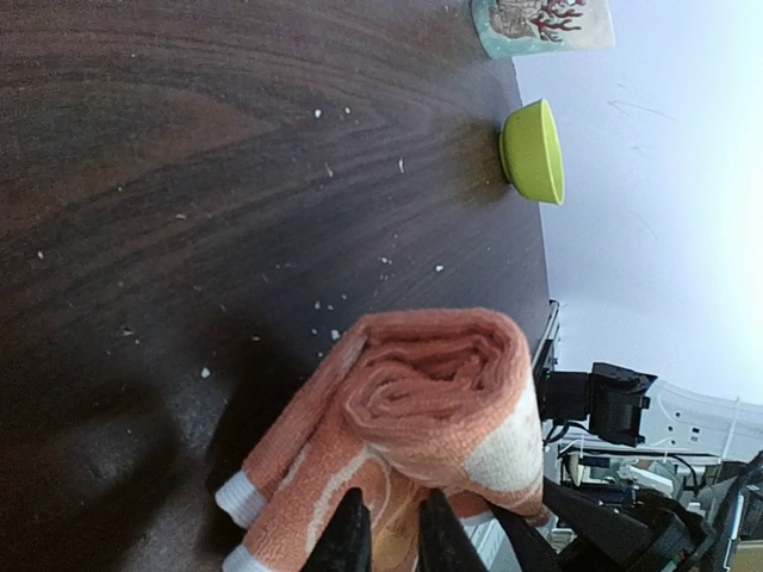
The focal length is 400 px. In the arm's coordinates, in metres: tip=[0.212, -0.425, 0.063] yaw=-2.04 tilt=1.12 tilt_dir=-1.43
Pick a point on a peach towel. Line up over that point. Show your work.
Peach towel: at (420, 402)
Where the gripper would land: (320, 485)
Error right in the image ≈ 0.013 m
Error up in the image ≈ 0.026 m
Image right, in the arm's axes = (cos(yaw), sin(yaw)) = (cos(-2.04), sin(-2.04)) = (-0.452, -0.892)
Image up, in the arm's axes = (-sin(yaw), cos(yaw)) = (0.892, -0.452)
Move = error right · image right + error up · image up = 0.013 · (-0.452, -0.892) + 0.026 · (0.892, -0.452) = (0.017, -0.023) m
Goal = tip + move = (0.212, -0.425) + (0.017, -0.023) = (0.229, -0.448) m
Distance to move = √(0.017² + (-0.023)²) = 0.029 m
Lined up to begin with (within 0.02 m)? 0.029 ≥ 0.02, so no
